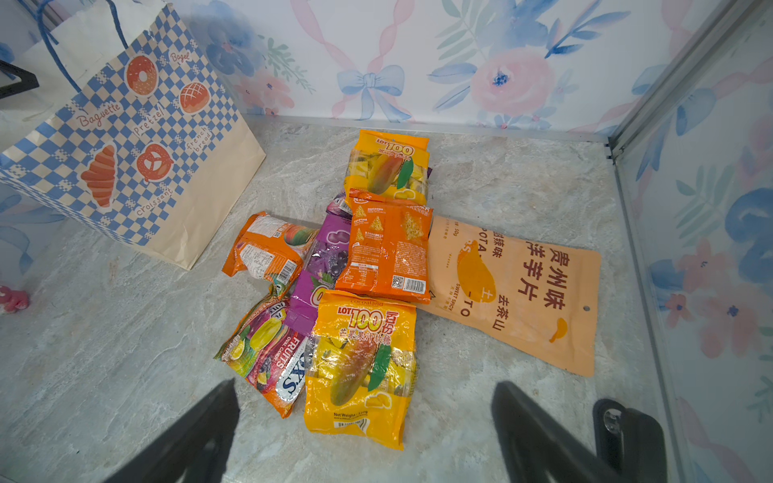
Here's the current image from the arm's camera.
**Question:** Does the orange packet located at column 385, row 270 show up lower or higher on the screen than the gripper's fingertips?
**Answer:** higher

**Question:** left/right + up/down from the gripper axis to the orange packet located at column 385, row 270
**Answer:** right by 30 mm, down by 117 mm

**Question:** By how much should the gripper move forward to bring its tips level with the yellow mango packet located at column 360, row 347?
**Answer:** 195 mm

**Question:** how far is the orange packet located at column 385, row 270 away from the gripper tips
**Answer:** 287 mm

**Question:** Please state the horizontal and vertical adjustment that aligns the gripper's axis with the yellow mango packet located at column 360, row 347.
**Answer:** left by 3 mm, down by 187 mm

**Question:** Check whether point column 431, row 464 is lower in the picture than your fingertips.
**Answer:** yes

